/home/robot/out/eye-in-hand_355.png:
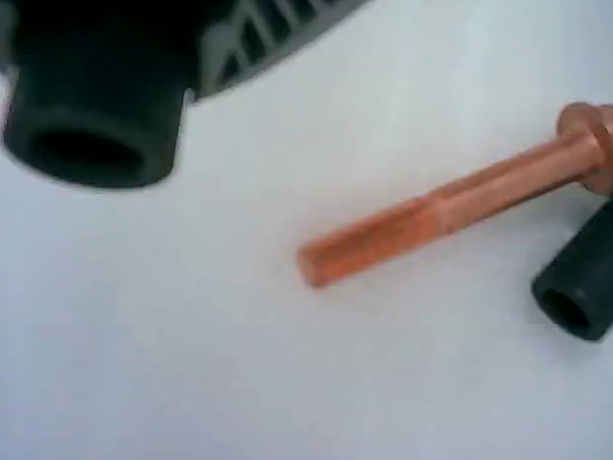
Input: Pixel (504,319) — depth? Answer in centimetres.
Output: It's about 18.9 centimetres away.
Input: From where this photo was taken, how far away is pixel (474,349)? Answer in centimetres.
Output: The camera is 19.2 centimetres from pixel (474,349).
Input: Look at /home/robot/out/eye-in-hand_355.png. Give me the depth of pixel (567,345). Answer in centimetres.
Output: Approximately 18.5 centimetres.
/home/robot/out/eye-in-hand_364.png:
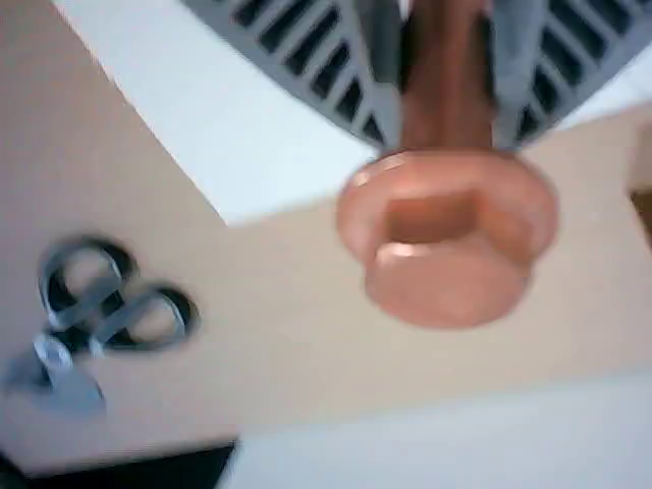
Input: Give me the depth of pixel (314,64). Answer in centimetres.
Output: About 7.5 centimetres from the camera.
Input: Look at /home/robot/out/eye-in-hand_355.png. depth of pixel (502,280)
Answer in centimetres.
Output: Close to 19.0 centimetres.
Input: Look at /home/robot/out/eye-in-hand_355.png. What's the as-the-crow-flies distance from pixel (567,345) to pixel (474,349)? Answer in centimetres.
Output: Close to 3.6 centimetres.
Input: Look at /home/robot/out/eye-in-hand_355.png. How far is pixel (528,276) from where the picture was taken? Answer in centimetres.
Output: Maybe 18.8 centimetres.
